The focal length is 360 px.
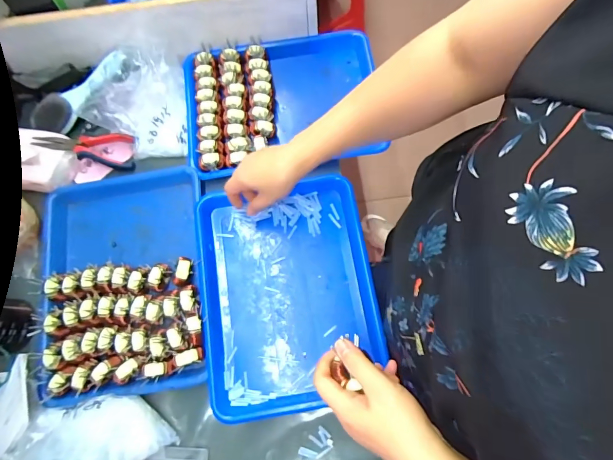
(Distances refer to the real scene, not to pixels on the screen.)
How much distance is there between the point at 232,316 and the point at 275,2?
1.636 feet

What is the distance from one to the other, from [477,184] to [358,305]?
1.135 ft

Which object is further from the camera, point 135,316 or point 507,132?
point 135,316

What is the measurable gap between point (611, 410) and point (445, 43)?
0.30 m

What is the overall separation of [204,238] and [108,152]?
23.2 cm

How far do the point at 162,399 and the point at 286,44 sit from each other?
61.9 centimetres

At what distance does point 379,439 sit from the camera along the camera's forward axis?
0.30 m

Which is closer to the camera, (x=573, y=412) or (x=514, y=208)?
(x=573, y=412)

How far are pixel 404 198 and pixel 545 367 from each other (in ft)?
3.92

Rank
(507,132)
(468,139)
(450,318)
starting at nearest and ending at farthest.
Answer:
(507,132) < (450,318) < (468,139)

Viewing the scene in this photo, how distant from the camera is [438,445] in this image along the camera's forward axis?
0.29 meters

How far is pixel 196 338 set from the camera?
1.619 ft

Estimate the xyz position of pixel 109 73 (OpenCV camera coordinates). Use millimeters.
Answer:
(-321, -255, 581)

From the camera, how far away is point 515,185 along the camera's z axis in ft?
0.63

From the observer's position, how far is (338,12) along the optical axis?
1.70m

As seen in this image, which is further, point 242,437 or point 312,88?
point 312,88

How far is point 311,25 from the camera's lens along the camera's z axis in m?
0.62

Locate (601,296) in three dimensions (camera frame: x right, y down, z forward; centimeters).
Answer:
(13.0, 2.9, 15.7)

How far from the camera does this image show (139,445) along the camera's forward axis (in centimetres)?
45.6

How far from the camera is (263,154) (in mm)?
471

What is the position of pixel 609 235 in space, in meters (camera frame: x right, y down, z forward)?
(0.132, 0.002, 0.156)

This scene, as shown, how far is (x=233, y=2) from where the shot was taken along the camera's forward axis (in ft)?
1.84

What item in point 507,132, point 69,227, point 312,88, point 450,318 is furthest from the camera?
point 312,88
